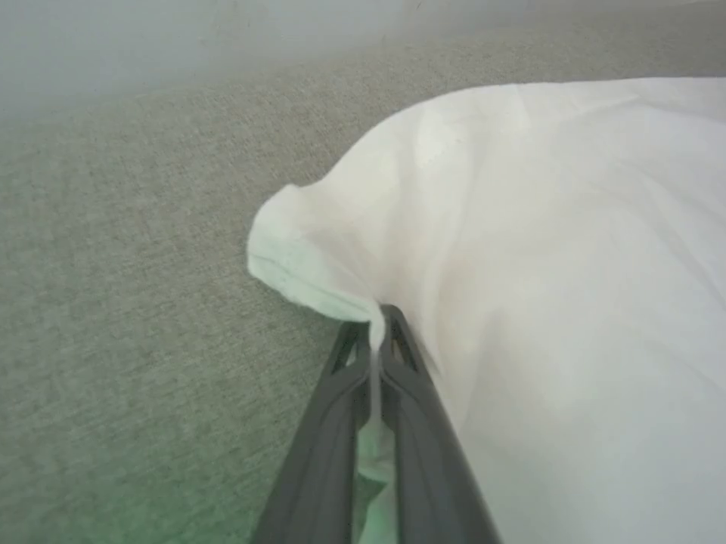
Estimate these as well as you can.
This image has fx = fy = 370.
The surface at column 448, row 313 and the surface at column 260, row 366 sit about 0.058 m from each other.
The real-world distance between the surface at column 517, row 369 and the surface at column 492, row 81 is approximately 0.150 m.
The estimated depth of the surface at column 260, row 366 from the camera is 0.107 m.
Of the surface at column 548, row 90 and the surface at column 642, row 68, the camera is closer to the surface at column 548, row 90.
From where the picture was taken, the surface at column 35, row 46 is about 0.205 m away.
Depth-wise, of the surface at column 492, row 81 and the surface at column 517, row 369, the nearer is the surface at column 517, row 369.
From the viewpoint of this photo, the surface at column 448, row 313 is 0.118 m away.
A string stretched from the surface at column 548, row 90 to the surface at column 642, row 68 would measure 0.104 m.
